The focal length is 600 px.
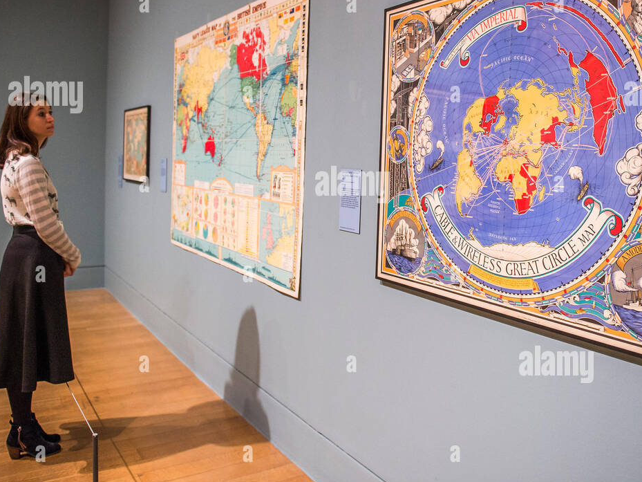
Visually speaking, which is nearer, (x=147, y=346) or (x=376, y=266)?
(x=376, y=266)

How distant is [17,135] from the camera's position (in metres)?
2.80

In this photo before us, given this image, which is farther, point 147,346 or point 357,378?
point 147,346

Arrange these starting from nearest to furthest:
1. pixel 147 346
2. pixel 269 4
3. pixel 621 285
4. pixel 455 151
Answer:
pixel 621 285
pixel 455 151
pixel 269 4
pixel 147 346

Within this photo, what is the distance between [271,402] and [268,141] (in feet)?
4.41

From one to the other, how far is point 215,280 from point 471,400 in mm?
2264

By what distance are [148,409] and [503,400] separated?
2.35 meters

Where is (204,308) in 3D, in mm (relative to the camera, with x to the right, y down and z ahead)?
(-767, 440, 4029)

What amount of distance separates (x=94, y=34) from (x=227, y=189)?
384 cm

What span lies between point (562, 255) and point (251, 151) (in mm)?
2067

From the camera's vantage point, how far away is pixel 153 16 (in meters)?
5.01

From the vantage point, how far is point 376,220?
91.0 inches

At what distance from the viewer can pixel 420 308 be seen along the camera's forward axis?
6.93ft

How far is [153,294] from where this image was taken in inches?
198

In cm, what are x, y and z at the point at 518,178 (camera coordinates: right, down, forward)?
(57, -18, 169)

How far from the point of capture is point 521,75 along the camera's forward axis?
167 centimetres

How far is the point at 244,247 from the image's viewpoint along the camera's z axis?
11.2 feet

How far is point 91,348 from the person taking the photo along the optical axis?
15.0 feet

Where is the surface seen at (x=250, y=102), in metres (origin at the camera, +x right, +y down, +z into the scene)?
(-0.38, -0.76, 3.29)

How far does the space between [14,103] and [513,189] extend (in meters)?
2.30

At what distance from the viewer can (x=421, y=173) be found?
2038mm

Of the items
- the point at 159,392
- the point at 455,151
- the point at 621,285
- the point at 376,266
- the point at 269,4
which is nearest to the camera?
the point at 621,285

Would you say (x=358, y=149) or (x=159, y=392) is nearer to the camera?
(x=358, y=149)
